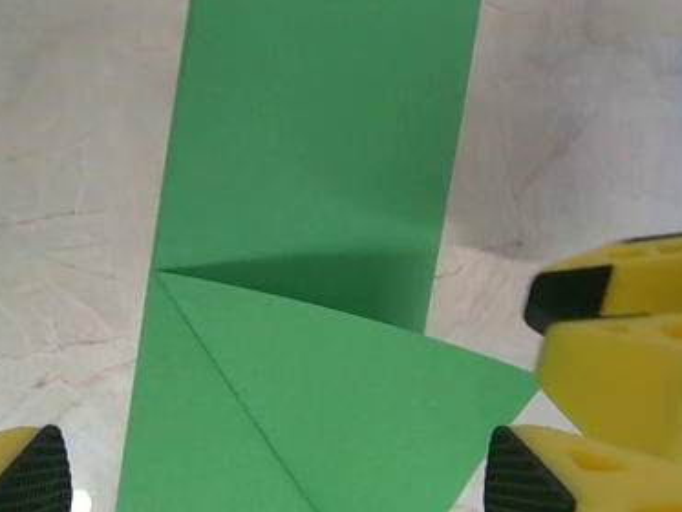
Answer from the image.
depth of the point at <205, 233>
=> I'd say 6.1 in.
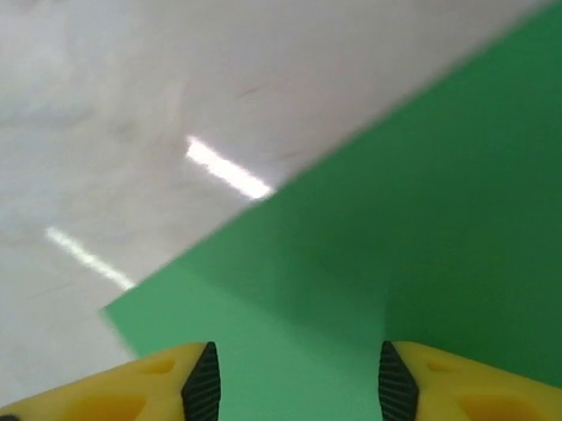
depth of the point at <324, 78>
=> I'd say 3.4 in.
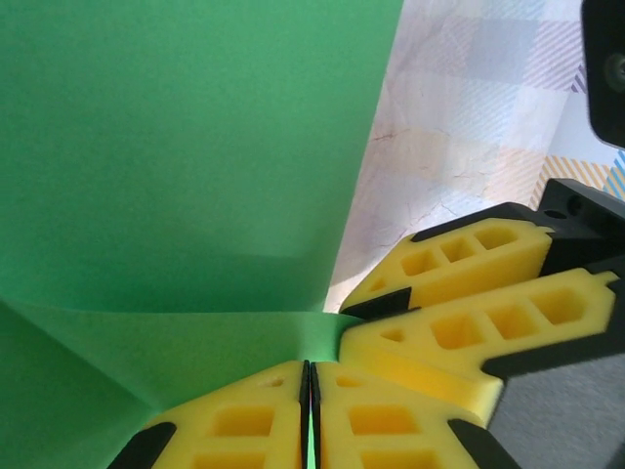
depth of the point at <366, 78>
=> I'd say 4.2 in.
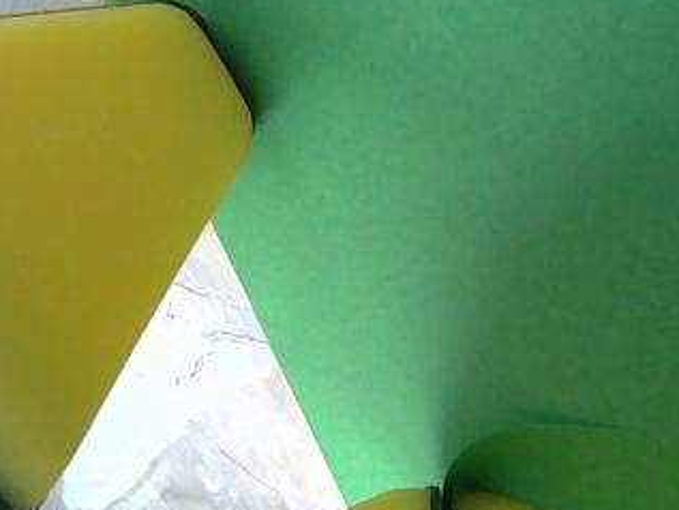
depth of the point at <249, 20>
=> I'd say 3.1 in.
